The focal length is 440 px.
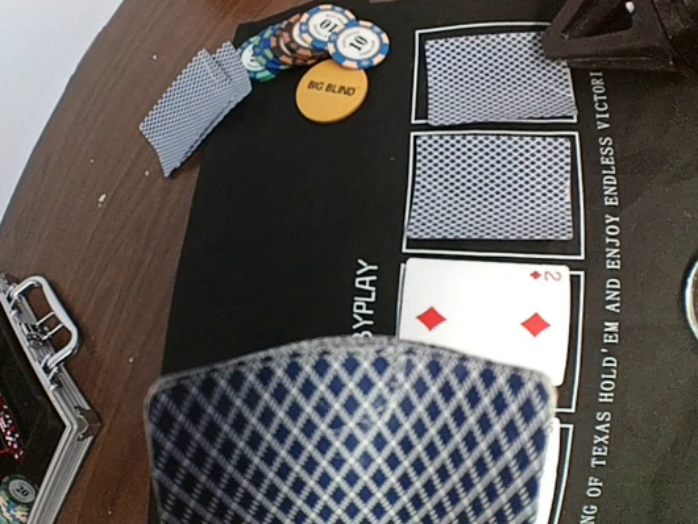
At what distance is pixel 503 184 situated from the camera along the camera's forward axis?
0.223 meters

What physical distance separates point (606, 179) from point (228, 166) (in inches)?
9.09

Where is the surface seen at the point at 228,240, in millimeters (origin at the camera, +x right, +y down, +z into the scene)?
(-76, -14, 271)

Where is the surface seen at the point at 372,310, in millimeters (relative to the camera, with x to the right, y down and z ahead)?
(12, 25, 234)

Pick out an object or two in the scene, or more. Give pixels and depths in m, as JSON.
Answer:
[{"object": "face-down lattice-backed card", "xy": [348, 460], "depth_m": 0.056}, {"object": "black five-box fabric mat", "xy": [264, 228], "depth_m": 0.265}]

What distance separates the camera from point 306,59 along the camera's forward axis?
0.275 metres

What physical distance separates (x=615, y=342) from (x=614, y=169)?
0.297 ft

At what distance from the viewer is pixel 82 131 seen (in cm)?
36.6

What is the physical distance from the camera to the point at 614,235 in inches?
7.83

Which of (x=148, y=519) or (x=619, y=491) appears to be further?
(x=148, y=519)

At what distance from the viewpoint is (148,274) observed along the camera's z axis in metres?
0.298

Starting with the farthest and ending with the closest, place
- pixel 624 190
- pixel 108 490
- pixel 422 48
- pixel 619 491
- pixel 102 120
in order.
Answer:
pixel 102 120
pixel 108 490
pixel 422 48
pixel 624 190
pixel 619 491

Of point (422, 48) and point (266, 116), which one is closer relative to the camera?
point (422, 48)

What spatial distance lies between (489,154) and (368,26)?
0.406 ft

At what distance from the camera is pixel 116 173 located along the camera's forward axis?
0.333 metres

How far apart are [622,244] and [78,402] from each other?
0.380 metres

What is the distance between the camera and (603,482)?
6.98 inches

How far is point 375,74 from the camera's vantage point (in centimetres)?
26.3
